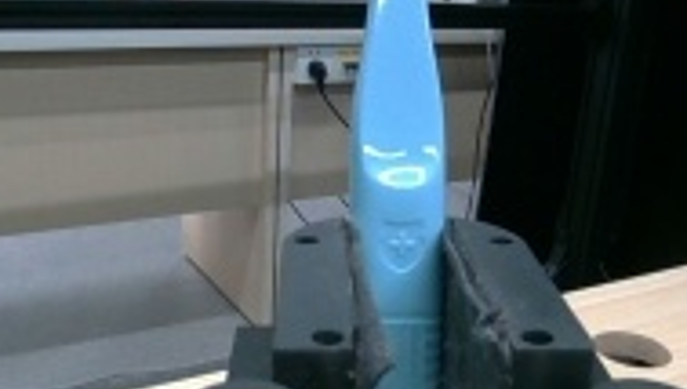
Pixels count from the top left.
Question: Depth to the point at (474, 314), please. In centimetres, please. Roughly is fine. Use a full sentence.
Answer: The point at (474, 314) appears at a camera distance of 8 centimetres.

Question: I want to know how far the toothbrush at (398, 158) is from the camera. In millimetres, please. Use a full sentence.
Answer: The camera sees the toothbrush at (398, 158) at a depth of 97 millimetres.

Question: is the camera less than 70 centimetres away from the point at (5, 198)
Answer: no

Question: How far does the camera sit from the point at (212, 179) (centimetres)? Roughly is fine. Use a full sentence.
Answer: Measured from the camera, the point at (212, 179) is 159 centimetres away.

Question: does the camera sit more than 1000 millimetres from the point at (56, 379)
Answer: yes

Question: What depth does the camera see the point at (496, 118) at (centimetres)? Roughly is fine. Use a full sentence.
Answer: From where the picture was taken, the point at (496, 118) is about 147 centimetres away.

